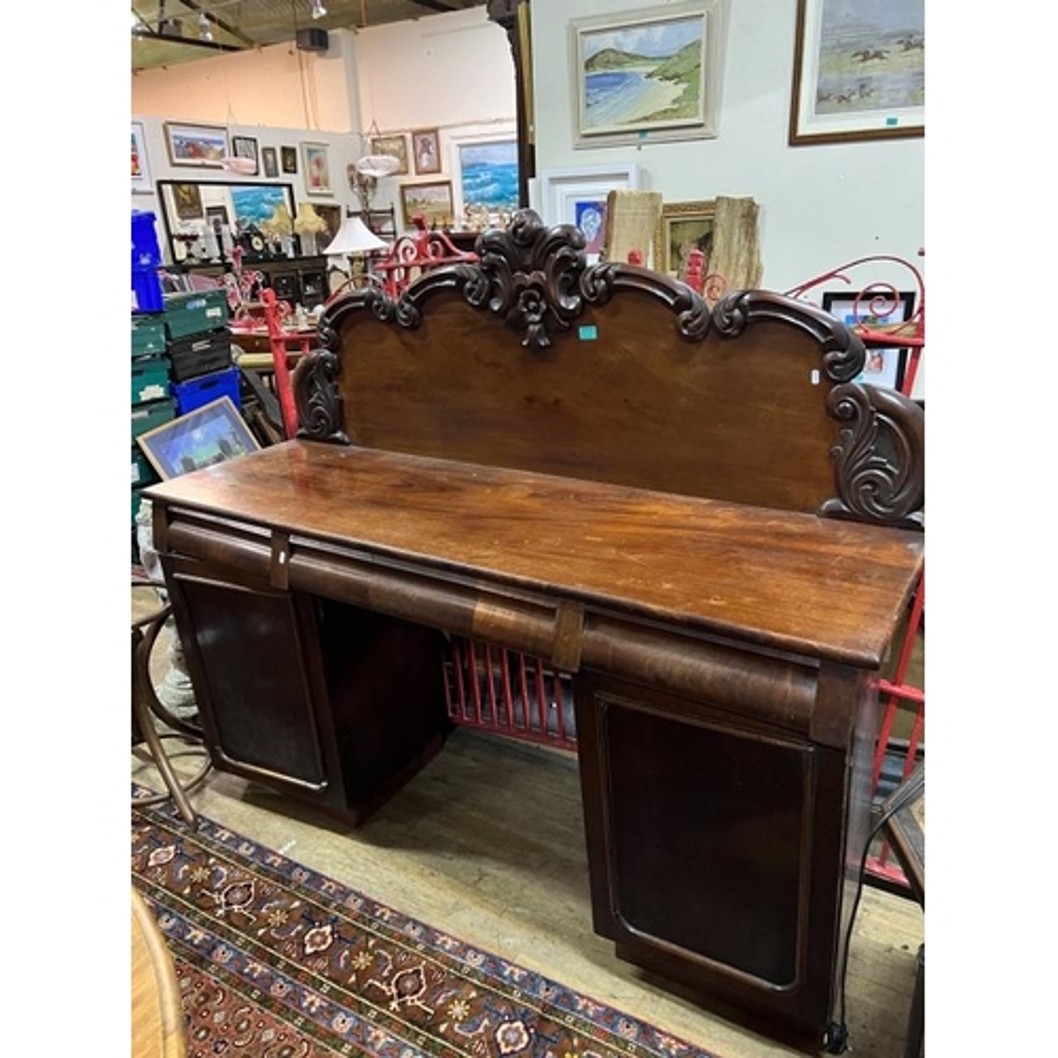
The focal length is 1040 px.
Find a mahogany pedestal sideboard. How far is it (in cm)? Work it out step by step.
Pixel: (593, 574)
Endpoints: (295, 390), (866, 771)
Span in pixels = √((866 − 295)² + (771 − 390)²) = 686 px
Actual span ≈ 168.8 cm
Distance = focal length × actual span / span in pixels = 1040 × 168.8 / 686 = 255.9 cm
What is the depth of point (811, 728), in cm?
218.3
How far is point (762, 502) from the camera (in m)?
2.612
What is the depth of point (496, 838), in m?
3.120
